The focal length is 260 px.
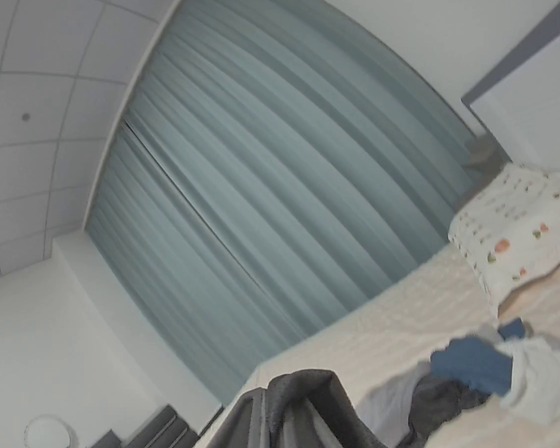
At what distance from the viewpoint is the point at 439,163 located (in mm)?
1319

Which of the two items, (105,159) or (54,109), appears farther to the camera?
(105,159)

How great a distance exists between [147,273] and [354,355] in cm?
231.8

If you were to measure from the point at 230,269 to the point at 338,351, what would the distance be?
1184 millimetres

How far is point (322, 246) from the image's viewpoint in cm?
167.2

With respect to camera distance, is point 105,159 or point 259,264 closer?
point 259,264

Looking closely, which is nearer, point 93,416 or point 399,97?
point 399,97

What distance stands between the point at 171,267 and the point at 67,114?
1668 mm

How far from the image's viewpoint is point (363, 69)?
4.487 feet

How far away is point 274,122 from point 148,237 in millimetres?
1626

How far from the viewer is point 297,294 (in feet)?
5.956

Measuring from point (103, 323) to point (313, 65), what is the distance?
3095mm

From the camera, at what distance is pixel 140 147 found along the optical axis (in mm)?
2131

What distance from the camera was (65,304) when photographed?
237.0 centimetres

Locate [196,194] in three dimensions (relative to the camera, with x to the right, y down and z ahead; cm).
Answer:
(-66.2, -24.3, 198.4)

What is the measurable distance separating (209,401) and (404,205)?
282.1cm

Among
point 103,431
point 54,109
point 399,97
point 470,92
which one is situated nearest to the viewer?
point 470,92

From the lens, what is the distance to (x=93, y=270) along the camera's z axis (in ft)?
8.516

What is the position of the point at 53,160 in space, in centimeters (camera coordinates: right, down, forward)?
(-205.5, -64.9, 183.9)

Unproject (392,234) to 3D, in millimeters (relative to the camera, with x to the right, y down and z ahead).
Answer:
(682, 51, 1484)

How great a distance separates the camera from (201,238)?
2.056m

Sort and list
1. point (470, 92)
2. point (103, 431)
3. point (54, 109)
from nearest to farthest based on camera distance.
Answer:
point (470, 92) < point (54, 109) < point (103, 431)

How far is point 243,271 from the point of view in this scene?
1958 millimetres
